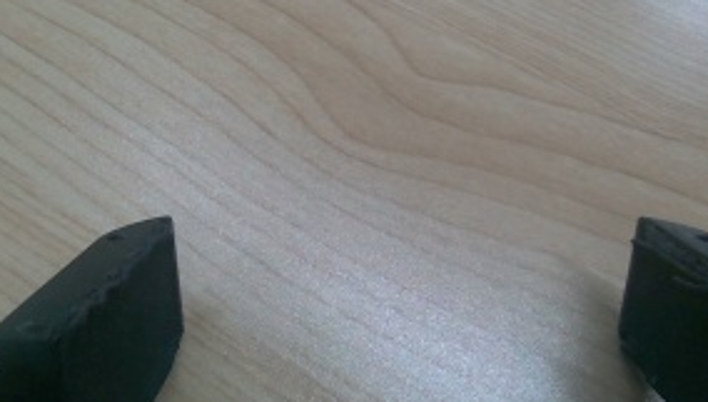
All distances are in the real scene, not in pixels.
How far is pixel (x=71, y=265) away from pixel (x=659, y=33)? 143 mm
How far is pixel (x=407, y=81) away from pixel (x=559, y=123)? 37 mm
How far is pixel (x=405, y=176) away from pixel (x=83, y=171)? 70 mm
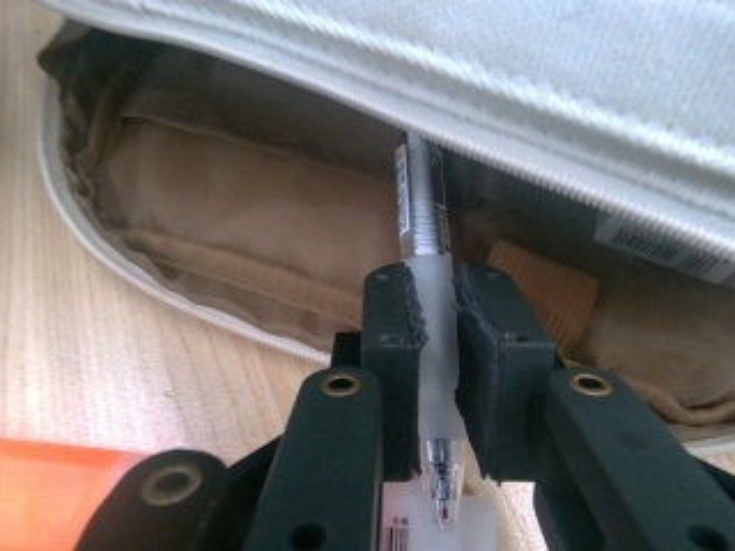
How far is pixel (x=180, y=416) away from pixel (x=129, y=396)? 16 mm
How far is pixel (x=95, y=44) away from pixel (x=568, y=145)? 168 mm
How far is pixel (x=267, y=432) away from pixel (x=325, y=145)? 85 mm
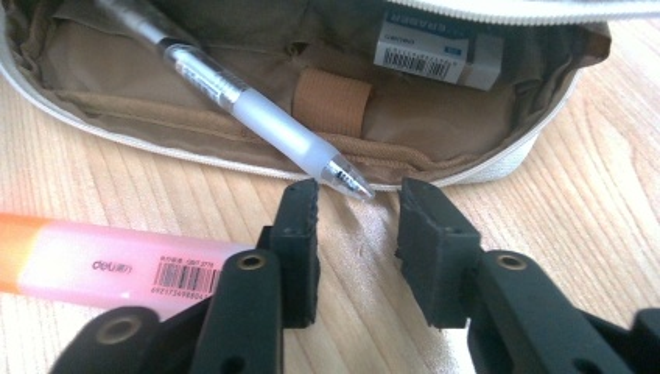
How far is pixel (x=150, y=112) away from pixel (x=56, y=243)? 56 mm
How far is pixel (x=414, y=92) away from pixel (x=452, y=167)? 33 mm
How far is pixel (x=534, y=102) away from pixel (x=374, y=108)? 54 mm
